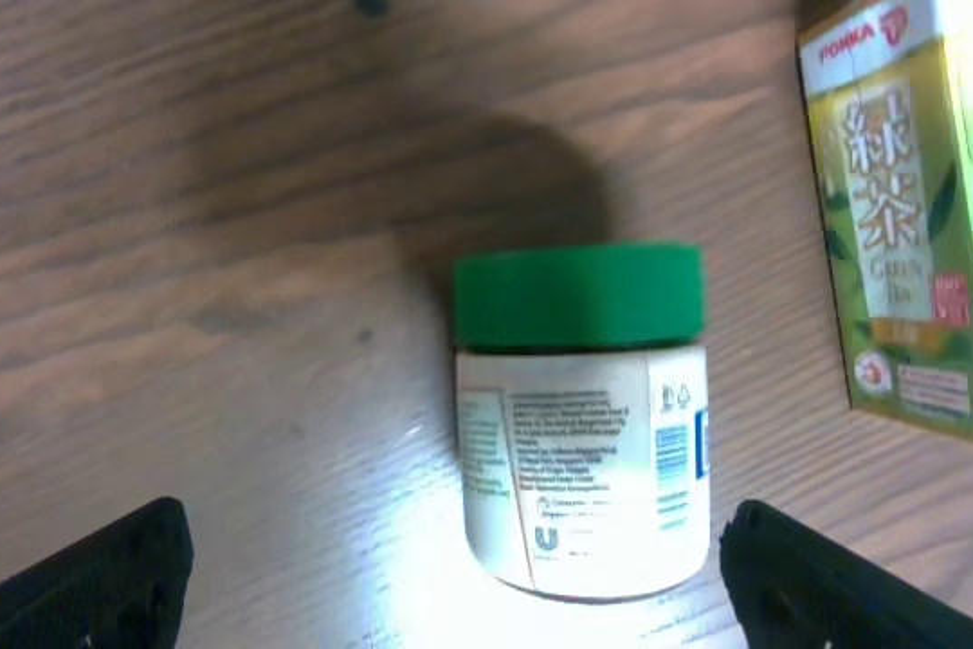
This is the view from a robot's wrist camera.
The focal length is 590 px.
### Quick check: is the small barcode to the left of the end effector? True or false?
false

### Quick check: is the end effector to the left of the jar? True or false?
true

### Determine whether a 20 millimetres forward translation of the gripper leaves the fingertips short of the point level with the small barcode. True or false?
true

